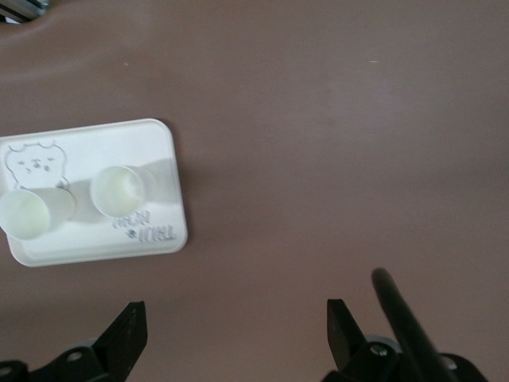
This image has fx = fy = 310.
My fingers vs the white cup at (30, 212): how far apart, left to right?
32.8 centimeters to the left

Ignoring left-right and up-down, how far ahead of the fingers along the tool axis is the white cup at (30, 212)?
30.1 centimeters

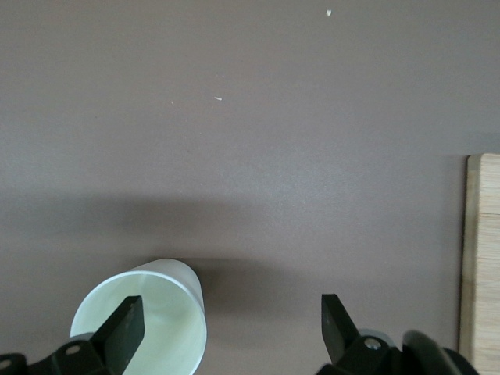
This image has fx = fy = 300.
My fingers vs the board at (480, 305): how far apart, left to right?
20.5 centimeters to the right

Ignoring left-right and up-down, how far ahead of the fingers along the tool axis is the board?
8.3 centimeters

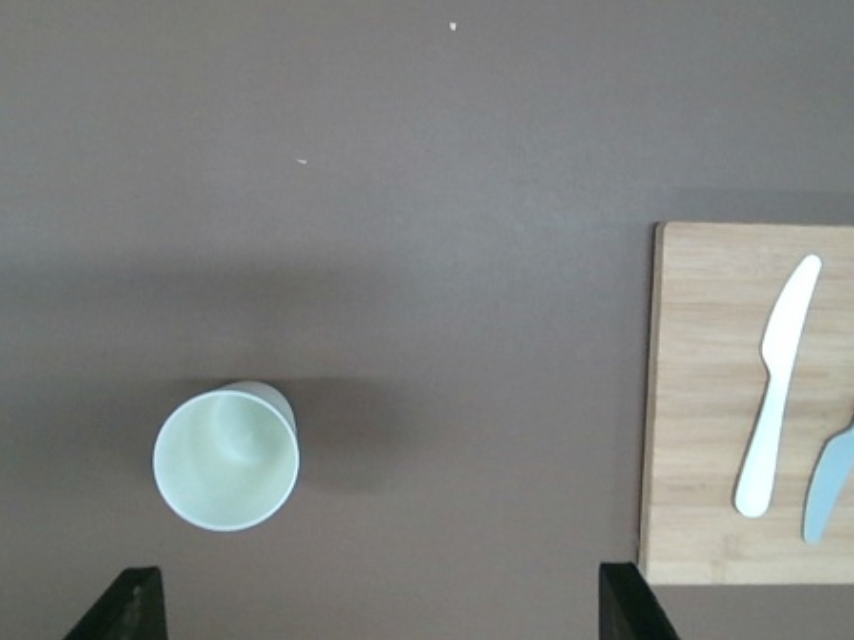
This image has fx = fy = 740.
My fingers vs the white cup: how far apart, left to right?
11.5 centimeters to the left

Ignoring left-right and up-down, how far ahead of the fingers along the tool axis is the white cup?
30.4 centimeters

